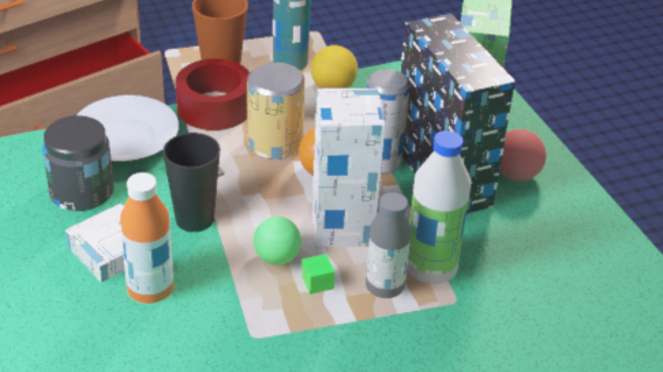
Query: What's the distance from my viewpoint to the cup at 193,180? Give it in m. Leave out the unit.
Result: 1.26
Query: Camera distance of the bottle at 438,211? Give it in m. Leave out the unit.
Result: 1.21
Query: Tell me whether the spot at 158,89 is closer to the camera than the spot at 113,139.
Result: Nope.
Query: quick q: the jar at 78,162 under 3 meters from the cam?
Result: Yep.
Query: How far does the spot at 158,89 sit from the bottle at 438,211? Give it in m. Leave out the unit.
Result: 1.66
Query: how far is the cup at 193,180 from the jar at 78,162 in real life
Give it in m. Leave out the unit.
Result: 0.15
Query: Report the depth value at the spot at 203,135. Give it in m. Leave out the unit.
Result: 1.30
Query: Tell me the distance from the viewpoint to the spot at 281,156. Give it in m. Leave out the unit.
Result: 1.43
